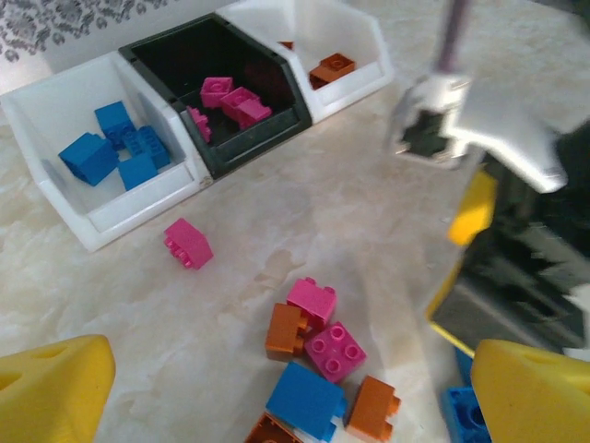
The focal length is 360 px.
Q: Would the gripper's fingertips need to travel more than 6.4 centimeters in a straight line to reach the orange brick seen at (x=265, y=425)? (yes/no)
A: yes
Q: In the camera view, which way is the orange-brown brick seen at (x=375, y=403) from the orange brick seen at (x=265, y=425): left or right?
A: right
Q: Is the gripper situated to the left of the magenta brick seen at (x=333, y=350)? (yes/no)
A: yes
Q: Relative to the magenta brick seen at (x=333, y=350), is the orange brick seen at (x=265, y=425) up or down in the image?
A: down
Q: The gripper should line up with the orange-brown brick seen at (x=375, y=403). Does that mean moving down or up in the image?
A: down
